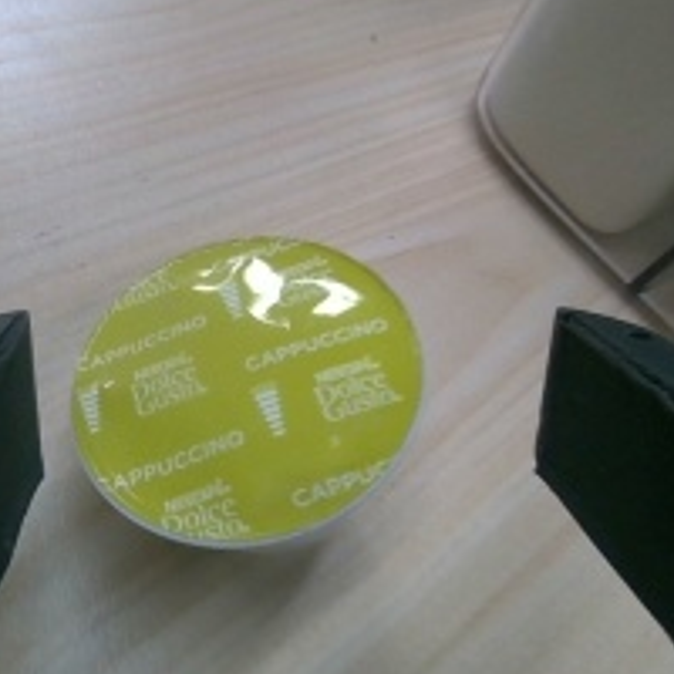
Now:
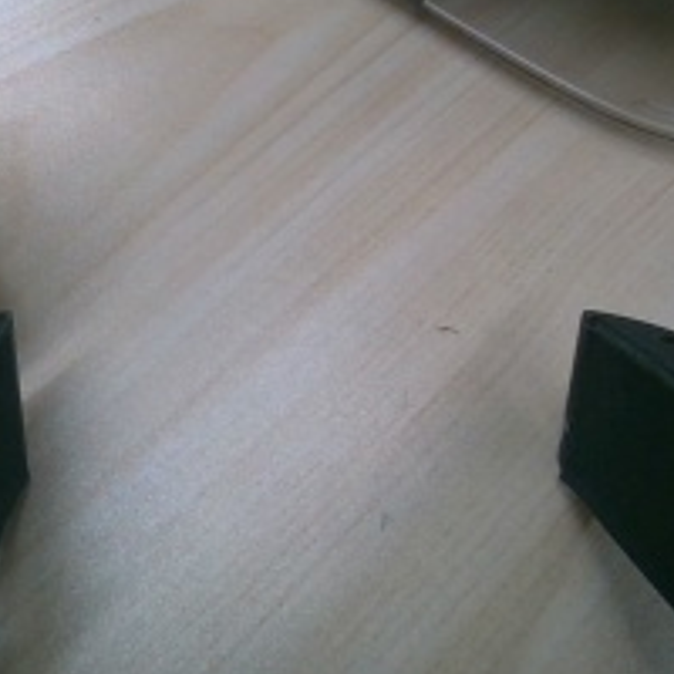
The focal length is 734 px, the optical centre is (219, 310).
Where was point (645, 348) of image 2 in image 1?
on the gripper
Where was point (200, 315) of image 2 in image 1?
[493, 525]
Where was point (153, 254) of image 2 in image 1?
[454, 463]
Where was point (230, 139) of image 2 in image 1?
[502, 374]
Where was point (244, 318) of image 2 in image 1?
[525, 535]
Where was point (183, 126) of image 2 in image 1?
[466, 353]
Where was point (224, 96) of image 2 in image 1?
[493, 333]
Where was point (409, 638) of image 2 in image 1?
out of view
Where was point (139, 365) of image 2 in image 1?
[452, 560]
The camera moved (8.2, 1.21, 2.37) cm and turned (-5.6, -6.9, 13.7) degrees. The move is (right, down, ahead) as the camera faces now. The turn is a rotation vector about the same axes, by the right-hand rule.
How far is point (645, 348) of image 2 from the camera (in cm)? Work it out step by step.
In image 1: it moves with the camera, so can't triangulate
Estimated depth ≈ 7.8 cm
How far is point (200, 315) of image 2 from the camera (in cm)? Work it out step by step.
In image 1: (493, 525)
Lens distortion: small
Without the rotation = (493, 525) rotated by (5.6, 6.9, -13.7) degrees = (629, 376)
Parallax in x = 629 - 200 = 429 px
Pixels from centre = 629 - 219 = 410 px
Depth = (focal length * move right - pixels from centre * move ahead) / parallax = (734 * 8.2 - 410 * 2.37) / 429 = (6018.8 - 971.7) / 429 = 5047.1 / 429 = 11.8 cm
